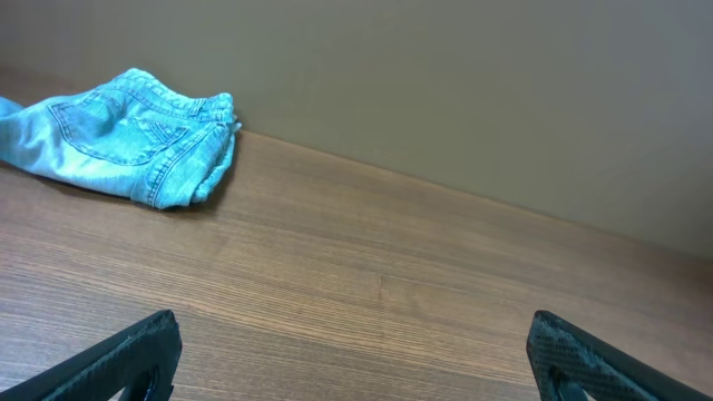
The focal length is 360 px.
Along the direction of approach, how far does the blue garment @ (127, 139) lie ahead of the tips, in inches?
13.5
Sideways move to line up with the blue garment @ (127, 139), please. (in inches) Count left as positive.
10.8
